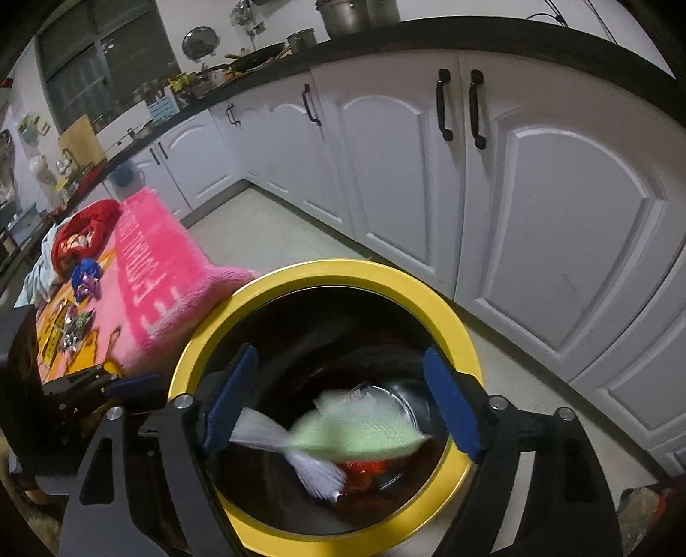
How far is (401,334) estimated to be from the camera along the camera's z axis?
0.836 feet

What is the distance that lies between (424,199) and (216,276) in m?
0.440

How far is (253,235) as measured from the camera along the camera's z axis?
132.5cm

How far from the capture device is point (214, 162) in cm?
147.8

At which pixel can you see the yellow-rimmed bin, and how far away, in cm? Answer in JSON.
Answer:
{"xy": [202, 339], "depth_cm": 24.0}

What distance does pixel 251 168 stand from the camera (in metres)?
1.388

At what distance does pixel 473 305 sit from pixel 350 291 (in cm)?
46.3

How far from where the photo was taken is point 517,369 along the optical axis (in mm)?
563

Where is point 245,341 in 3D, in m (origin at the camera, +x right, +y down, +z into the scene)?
(-0.107, 0.068, 0.279)

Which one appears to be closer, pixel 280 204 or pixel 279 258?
pixel 279 258

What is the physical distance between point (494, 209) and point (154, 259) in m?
0.532

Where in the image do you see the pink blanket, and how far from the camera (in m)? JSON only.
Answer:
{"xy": [163, 274], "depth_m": 0.255}

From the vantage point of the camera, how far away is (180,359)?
224mm

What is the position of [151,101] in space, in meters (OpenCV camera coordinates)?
(-1.484, -1.409, 1.278)

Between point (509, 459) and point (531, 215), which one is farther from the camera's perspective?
point (531, 215)

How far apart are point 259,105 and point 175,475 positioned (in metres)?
1.074

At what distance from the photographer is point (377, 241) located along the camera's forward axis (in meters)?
0.797

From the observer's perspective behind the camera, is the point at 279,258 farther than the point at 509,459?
Yes

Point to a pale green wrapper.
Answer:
(365,433)

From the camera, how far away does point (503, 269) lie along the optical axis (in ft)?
1.468
